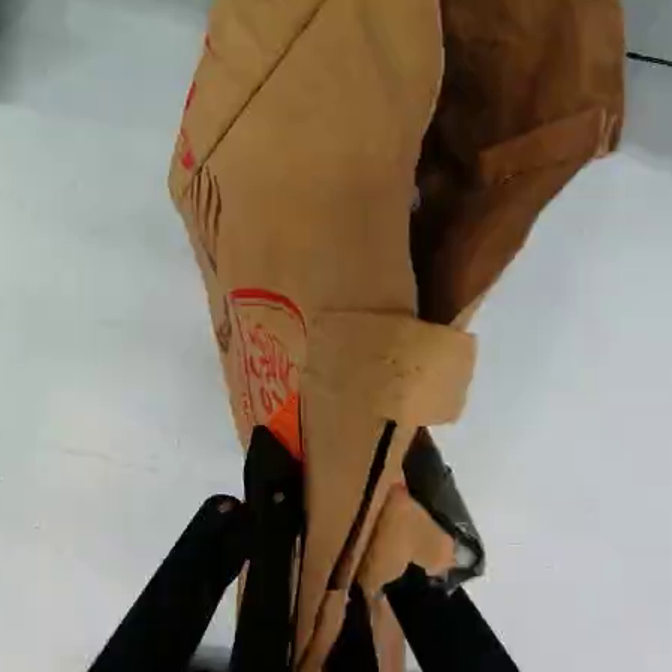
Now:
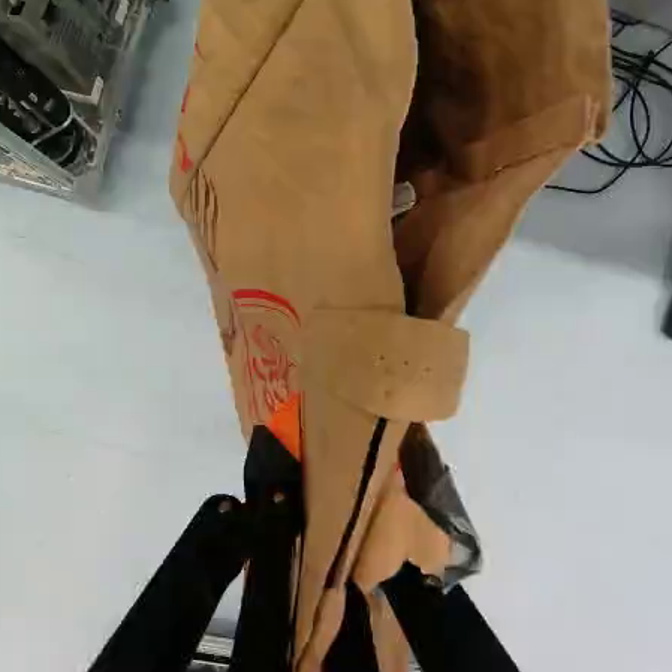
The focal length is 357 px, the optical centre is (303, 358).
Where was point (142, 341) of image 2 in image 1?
[67, 299]
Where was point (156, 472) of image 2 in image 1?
[103, 474]
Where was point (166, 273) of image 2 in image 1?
[93, 194]
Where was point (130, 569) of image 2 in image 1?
[82, 589]
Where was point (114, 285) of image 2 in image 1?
[18, 214]
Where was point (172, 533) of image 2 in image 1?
[131, 548]
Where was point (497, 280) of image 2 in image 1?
[585, 207]
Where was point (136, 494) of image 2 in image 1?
[80, 502]
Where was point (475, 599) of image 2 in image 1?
[510, 618]
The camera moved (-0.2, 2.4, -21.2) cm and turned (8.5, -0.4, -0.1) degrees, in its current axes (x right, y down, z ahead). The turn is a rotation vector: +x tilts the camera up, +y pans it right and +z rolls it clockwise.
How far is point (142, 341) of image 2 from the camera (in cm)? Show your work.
Same point in image 1: (67, 299)
Lens distortion: small
Without the rotation = (67, 299) rotated by (-8.5, 0.4, 0.1) degrees = (74, 352)
Disparity in x = 74 - 142 = -68 px
Pixels from centre = 74 - 303 = -229 px
Depth = (focal length * move right - pixels from centre * move ahead) / disparity = (357 * (-0.2) - (-229) * (-21.2)) / (-68) = (-71.4 - 4854.8) / (-68) = -4926.2 / (-68) = 72.4 cm
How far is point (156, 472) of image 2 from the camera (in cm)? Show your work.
Same point in image 1: (103, 474)
Lens distortion: small
Without the rotation = (103, 474) rotated by (-8.5, 0.4, 0.1) degrees = (94, 535)
Disparity in y = 535 - 472 = 63 px
Pixels from centre = 535 - 358 = 177 px
Depth = (focal length * move down - pixels from centre * move ahead) / disparity = (357 * 2.4 - 177 * (-21.2)) / 63 = (856.8 - (-3752.4)) / 63 = 4609.2 / 63 = 73.2 cm
